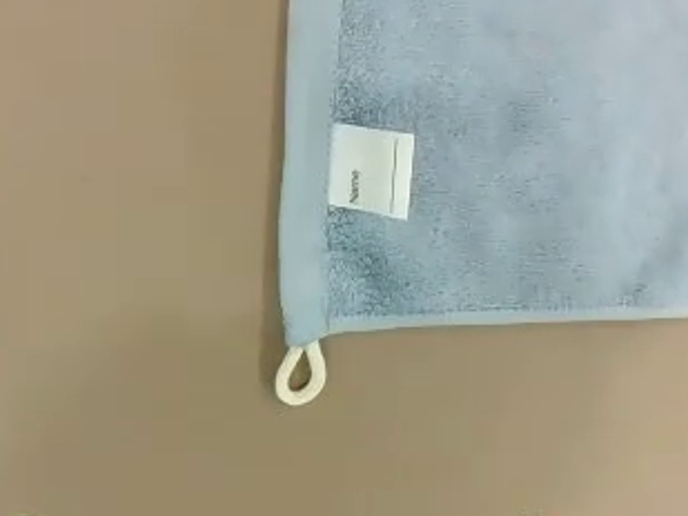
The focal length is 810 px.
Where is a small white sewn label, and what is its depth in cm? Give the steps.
Pixel: (370, 165)
Endpoints: (330, 168), (410, 175)
Size in pixels = √((410 − 330)² + (175 − 168)²) = 80 px
Actual size ≈ 3.0 cm
Depth = focal length × actual size / size in pixels = 810 × 3.0 / 80 = 30.4 cm
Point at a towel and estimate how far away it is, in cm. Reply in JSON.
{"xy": [606, 16], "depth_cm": 28.6}
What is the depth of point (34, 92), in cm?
26.6
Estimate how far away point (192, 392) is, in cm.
32.7
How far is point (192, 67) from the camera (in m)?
0.272
